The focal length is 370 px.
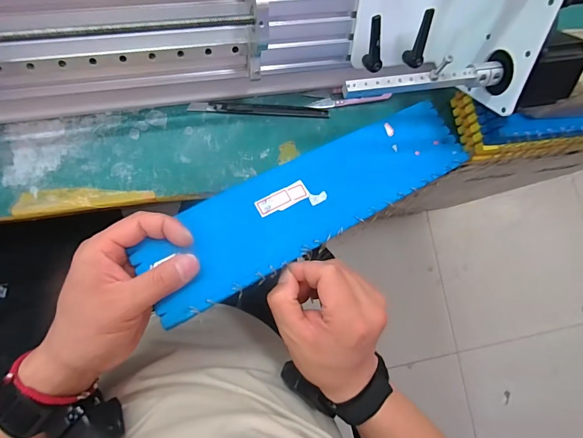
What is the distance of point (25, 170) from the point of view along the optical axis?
0.346 m

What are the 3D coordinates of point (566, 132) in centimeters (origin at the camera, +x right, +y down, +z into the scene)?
(29.5, -9.3, 42.8)

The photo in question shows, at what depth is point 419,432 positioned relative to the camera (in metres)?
0.375

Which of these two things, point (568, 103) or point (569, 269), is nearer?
point (568, 103)

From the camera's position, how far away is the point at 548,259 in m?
1.310

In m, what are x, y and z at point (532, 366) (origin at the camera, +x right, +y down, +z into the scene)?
(0.773, 0.475, 1.274)

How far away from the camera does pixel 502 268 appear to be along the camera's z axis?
4.196 ft

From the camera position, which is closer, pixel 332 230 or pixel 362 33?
pixel 332 230

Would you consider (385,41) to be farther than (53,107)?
Yes

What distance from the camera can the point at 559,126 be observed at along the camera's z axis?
426 mm

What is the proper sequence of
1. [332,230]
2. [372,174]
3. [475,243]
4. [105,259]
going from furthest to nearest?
[475,243] → [372,174] → [332,230] → [105,259]

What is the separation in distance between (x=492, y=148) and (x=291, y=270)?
27.9cm

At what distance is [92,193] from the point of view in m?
0.357

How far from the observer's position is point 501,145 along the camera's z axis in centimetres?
42.8

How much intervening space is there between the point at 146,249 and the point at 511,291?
4.312 ft

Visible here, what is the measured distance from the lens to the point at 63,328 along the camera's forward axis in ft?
0.854

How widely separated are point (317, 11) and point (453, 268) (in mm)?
1083

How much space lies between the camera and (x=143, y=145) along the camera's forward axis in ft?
1.222

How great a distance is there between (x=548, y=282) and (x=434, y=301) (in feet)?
1.257

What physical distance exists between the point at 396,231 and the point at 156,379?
3.446 ft

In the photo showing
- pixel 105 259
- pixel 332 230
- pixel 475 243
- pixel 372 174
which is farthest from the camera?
pixel 475 243

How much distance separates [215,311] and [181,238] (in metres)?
0.160

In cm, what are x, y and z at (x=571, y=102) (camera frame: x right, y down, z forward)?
(26.6, -11.2, 38.0)
